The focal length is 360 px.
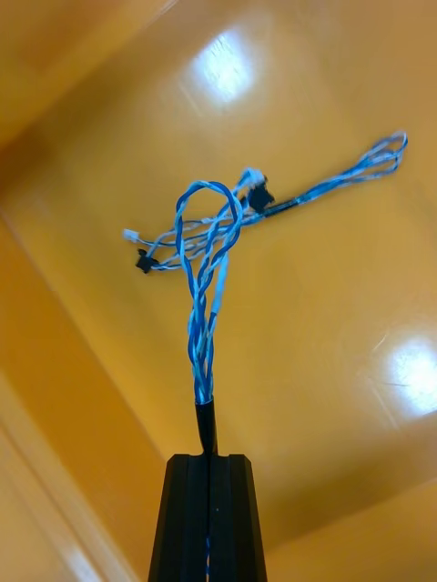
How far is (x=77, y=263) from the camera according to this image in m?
0.218

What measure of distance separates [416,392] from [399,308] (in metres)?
0.049

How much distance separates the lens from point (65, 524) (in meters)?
0.168

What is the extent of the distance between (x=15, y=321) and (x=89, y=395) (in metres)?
0.057

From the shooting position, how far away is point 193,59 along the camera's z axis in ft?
0.630

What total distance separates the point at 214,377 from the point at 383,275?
0.365 ft

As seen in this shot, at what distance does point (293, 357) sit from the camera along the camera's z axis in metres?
0.206

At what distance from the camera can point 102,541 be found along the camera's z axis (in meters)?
0.166

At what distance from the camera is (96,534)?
166mm

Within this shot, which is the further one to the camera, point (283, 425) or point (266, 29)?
point (283, 425)

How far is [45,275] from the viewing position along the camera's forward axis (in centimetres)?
22.2

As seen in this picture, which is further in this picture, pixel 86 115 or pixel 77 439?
pixel 86 115

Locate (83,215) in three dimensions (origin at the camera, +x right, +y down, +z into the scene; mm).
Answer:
(-76, -45, 213)

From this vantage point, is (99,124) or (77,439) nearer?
(77,439)

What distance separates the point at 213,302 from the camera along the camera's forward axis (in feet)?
0.681

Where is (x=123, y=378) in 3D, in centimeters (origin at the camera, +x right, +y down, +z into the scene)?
(-5.4, 5.5, 22.4)

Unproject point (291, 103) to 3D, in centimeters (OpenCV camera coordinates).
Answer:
(4.3, -9.9, 18.8)

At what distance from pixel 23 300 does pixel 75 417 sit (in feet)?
0.233

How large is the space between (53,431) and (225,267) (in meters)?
0.121

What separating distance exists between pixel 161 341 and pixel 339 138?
0.150 m

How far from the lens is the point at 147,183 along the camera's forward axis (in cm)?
20.5
